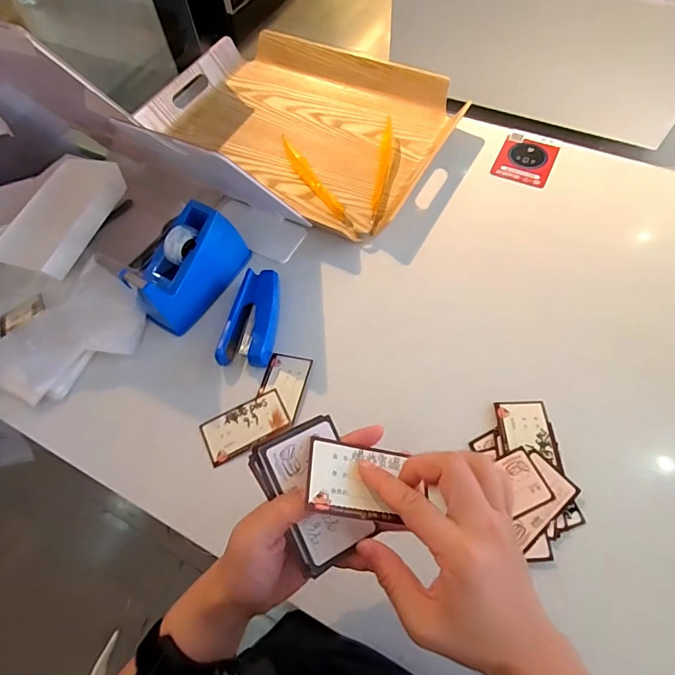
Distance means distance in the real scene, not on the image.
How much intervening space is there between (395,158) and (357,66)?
199mm

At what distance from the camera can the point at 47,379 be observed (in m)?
0.47

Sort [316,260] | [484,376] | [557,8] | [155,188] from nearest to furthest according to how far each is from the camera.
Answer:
[484,376], [316,260], [155,188], [557,8]

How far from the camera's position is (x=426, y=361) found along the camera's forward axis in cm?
48.3

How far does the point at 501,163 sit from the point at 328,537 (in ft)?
1.80

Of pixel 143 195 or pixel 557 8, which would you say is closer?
pixel 143 195

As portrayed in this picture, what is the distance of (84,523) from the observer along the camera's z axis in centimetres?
134.1

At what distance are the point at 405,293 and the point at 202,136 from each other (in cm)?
41.5

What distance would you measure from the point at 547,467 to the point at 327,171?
46.0 centimetres

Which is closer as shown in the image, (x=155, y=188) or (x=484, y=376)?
(x=484, y=376)

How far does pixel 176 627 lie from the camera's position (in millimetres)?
287

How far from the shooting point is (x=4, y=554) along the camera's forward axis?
4.073 feet

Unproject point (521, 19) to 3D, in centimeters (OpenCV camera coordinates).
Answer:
(70.0, -120.8, 164.8)

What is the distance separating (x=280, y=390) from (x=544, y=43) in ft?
6.21

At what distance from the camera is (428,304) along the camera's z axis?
517 millimetres

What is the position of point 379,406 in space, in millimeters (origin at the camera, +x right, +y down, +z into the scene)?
(45, 73, 462)

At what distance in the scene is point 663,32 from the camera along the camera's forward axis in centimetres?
146.5

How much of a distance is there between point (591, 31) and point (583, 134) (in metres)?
0.38

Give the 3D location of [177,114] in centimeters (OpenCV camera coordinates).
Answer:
(-25.2, -35.1, 68.3)

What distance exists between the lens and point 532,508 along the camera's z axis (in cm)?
39.2

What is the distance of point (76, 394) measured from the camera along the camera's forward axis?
0.48 meters

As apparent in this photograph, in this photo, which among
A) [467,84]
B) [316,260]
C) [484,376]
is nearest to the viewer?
[484,376]
